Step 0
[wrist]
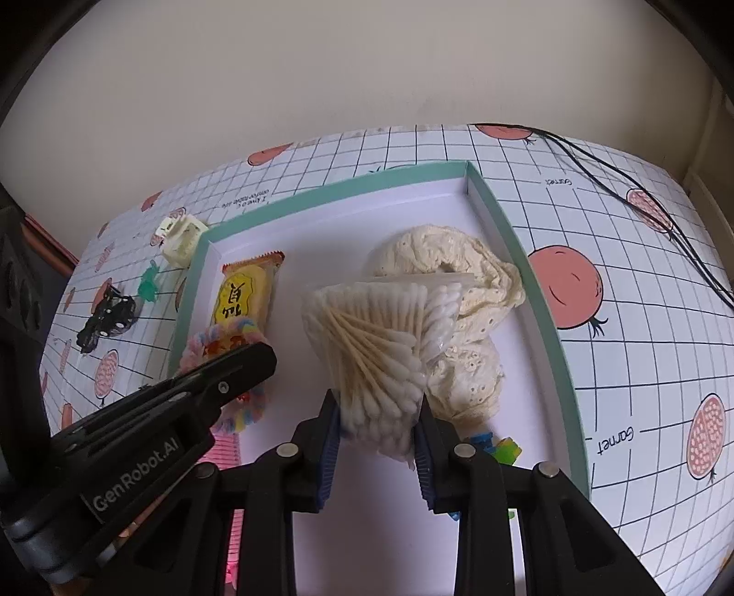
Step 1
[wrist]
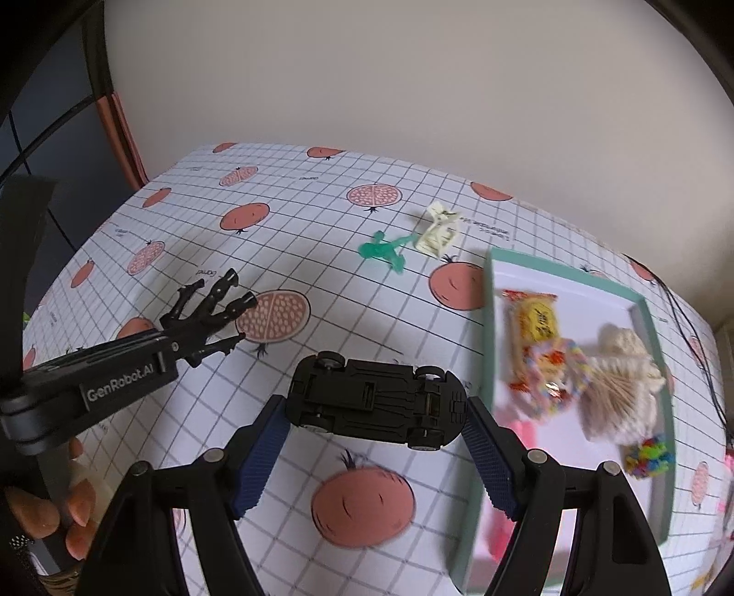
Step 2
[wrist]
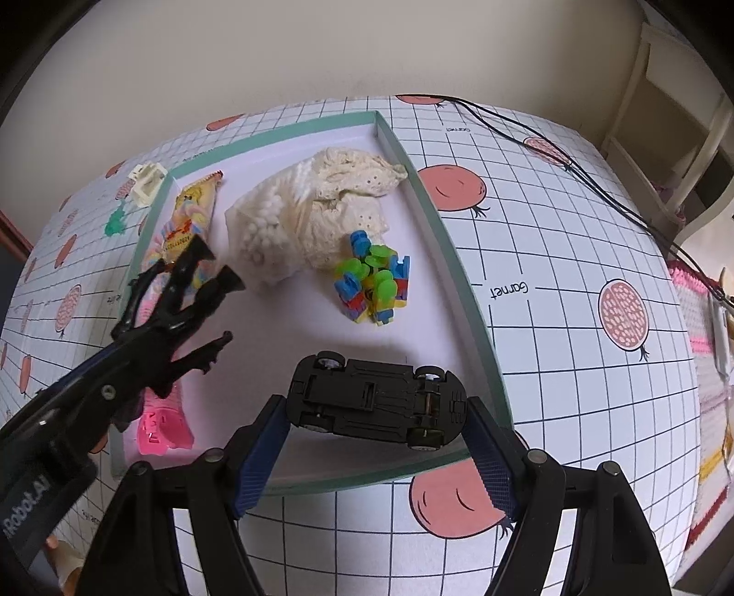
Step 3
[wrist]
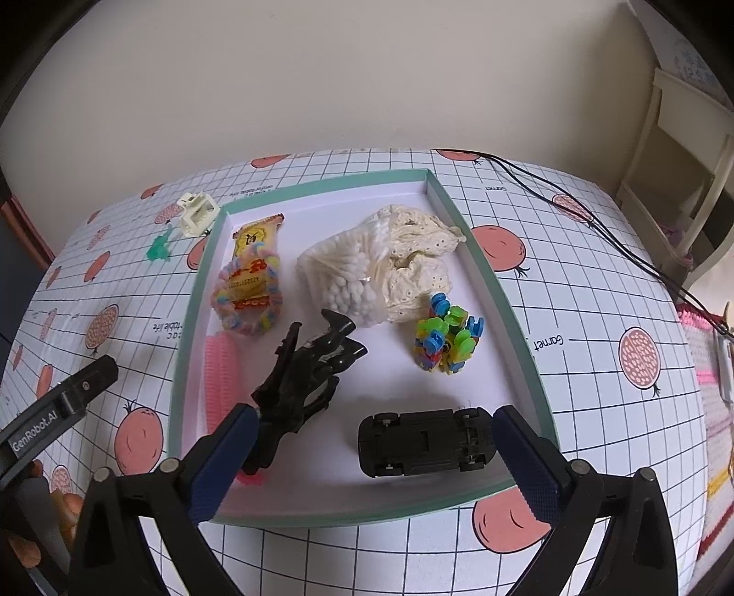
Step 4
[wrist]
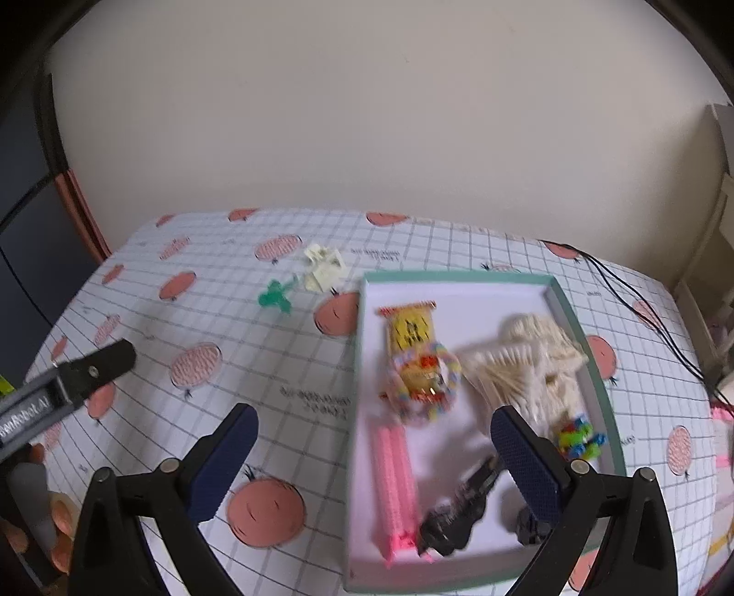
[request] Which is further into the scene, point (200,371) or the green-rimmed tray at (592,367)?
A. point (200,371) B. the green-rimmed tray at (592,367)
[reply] A
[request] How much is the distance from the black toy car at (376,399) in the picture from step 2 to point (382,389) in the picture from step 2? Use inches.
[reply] 0.2 inches.
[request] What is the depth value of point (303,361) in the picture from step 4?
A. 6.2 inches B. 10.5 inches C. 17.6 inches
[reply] B
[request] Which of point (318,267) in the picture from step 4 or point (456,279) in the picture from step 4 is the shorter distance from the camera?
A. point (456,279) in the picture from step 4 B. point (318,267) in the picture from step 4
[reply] A
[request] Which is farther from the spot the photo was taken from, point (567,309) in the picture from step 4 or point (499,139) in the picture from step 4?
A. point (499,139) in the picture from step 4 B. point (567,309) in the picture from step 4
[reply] A
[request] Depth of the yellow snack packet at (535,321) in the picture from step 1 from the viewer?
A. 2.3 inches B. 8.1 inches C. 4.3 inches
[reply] B
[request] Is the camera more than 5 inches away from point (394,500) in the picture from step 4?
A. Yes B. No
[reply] A
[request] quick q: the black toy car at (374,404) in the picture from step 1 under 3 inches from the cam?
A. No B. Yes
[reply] A
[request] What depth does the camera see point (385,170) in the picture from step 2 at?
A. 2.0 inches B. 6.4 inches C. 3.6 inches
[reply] B
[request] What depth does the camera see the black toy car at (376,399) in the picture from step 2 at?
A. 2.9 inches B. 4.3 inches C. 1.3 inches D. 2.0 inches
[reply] B
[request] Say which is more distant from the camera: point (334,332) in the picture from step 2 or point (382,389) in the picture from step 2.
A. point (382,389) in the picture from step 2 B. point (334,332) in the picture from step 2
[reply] B
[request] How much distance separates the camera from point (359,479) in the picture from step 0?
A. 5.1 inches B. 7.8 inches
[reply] A
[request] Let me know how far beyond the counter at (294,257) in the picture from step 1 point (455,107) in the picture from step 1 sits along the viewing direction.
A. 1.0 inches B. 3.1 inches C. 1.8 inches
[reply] C
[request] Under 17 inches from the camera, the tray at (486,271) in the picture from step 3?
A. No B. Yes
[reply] B
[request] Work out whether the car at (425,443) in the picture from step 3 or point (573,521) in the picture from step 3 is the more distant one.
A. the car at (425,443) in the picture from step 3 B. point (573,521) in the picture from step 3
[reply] A
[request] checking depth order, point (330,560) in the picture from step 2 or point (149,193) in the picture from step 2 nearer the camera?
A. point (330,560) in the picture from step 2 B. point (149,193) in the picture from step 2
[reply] A
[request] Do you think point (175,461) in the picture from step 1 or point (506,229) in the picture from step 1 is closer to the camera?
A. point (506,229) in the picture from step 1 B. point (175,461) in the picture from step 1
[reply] B
